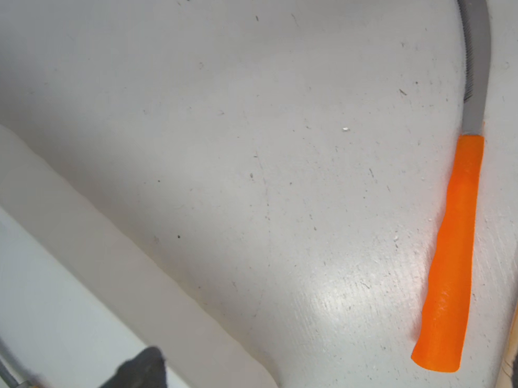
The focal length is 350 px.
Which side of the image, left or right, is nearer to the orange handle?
Right
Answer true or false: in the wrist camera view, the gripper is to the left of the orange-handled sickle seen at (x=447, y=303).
True
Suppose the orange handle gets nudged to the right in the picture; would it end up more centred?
No
